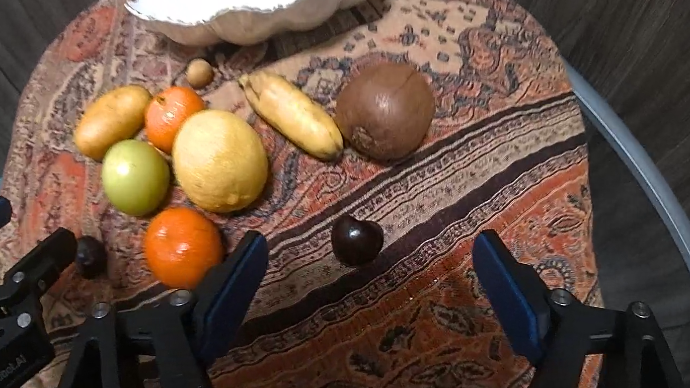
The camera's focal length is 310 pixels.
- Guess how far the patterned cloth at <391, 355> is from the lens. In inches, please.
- 5.3 in
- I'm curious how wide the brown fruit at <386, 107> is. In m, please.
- 0.057 m
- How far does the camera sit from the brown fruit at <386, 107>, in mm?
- 164 mm
